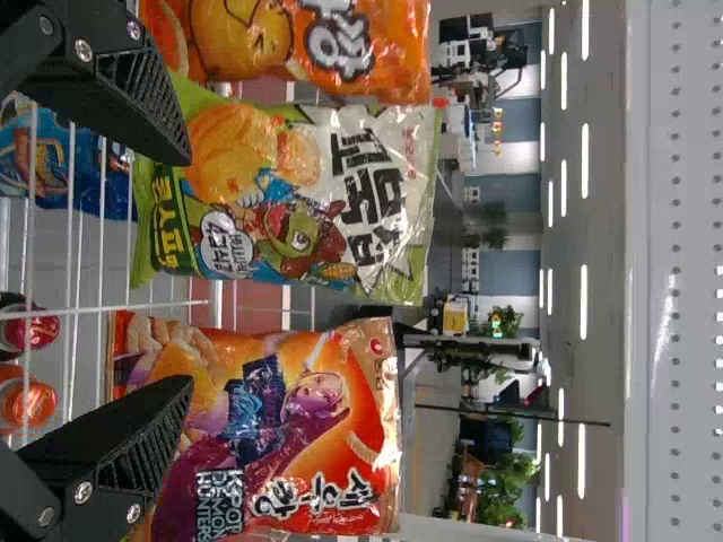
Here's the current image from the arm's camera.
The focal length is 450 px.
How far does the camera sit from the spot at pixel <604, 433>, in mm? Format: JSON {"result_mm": 4827}
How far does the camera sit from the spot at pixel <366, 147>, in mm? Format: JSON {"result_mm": 345}
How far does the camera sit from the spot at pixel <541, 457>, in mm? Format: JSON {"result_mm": 7038}
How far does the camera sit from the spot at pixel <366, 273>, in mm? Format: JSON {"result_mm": 353}
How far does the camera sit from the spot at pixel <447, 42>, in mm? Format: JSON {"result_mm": 6876}
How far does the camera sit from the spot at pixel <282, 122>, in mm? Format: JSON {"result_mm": 324}
